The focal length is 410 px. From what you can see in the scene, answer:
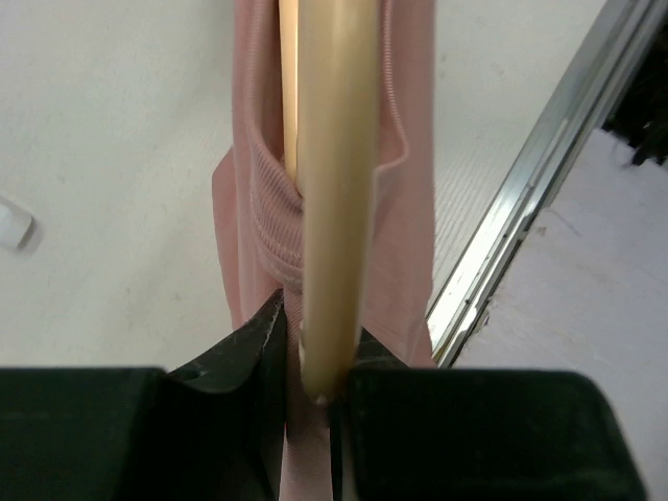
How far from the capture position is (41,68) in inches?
14.65

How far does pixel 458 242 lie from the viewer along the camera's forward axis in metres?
0.378

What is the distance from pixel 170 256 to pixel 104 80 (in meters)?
0.173

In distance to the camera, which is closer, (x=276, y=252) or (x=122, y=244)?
(x=276, y=252)

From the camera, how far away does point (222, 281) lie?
0.366m

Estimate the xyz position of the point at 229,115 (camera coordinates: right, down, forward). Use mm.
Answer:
(-89, -128, 376)

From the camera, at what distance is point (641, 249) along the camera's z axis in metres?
0.383

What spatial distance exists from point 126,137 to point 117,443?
15.72 inches

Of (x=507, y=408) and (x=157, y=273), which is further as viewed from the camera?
(x=157, y=273)

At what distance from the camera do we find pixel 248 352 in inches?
3.53

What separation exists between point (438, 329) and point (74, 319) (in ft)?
1.087

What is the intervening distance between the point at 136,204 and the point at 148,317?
0.341ft

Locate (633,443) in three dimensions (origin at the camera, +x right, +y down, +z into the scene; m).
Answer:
(0.285, 0.175, 0.377)

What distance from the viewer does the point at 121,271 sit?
369 millimetres

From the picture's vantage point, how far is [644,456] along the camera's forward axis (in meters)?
0.377

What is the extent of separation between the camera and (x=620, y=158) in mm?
384

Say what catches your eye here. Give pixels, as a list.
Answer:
- t-shirt [406, 209]

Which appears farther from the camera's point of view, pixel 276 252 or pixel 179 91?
pixel 179 91
